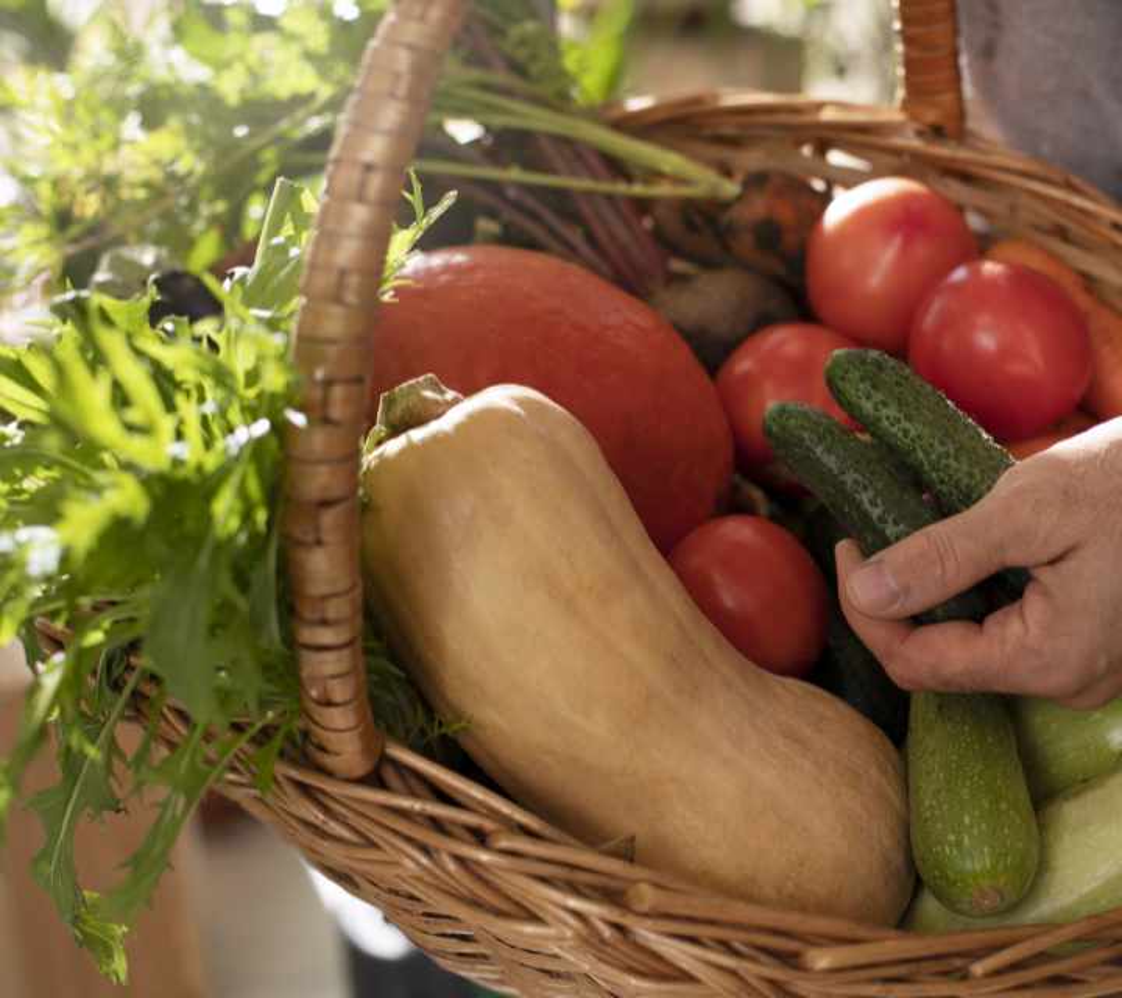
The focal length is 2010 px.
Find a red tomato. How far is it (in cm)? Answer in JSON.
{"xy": [882, 258], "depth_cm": 80.7}
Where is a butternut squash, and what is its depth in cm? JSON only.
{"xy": [616, 671], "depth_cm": 60.4}
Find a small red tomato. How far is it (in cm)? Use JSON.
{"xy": [1004, 346], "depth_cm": 76.0}
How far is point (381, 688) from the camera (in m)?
0.622
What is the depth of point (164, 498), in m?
0.535
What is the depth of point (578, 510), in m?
0.608
